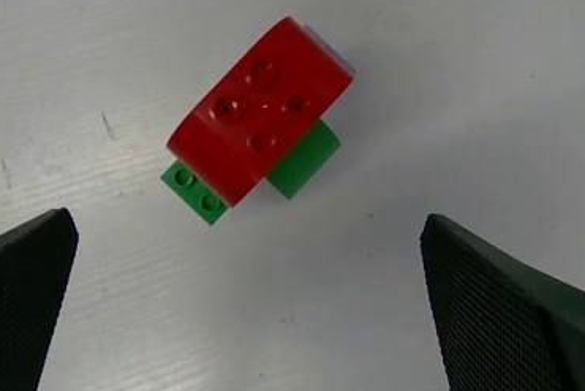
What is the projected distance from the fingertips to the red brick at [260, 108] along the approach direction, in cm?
Around 5.7cm
